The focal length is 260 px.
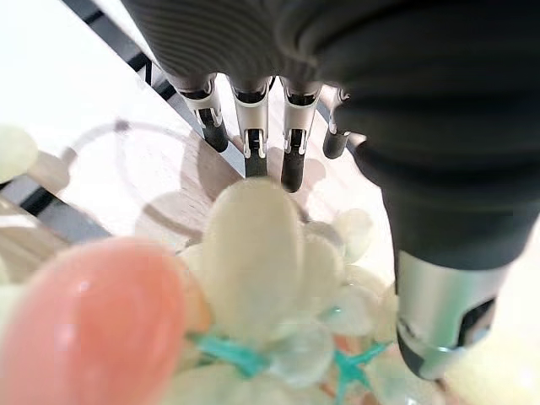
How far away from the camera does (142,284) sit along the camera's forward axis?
84 millimetres

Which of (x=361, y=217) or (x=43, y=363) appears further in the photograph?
(x=361, y=217)

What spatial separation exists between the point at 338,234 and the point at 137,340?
12.1cm

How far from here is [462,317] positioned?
6.4cm

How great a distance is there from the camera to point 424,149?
0.048m

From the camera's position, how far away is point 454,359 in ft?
0.238

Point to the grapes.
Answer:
[252, 254]

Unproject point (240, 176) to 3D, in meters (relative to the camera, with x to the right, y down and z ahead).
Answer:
(-0.020, -0.023, 0.147)

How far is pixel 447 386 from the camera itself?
3.94 inches

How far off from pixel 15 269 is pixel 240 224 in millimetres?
73

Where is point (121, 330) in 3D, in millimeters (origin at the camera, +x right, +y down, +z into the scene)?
(-45, 33, 78)

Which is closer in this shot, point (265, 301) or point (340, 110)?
point (340, 110)

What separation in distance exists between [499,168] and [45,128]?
0.147 m

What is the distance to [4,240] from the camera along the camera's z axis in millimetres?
85

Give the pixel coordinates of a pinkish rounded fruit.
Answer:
[94, 325]

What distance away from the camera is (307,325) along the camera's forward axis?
3.63 inches

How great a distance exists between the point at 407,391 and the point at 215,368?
0.067 metres

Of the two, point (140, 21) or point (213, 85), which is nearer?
point (140, 21)

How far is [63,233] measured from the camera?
0.327ft
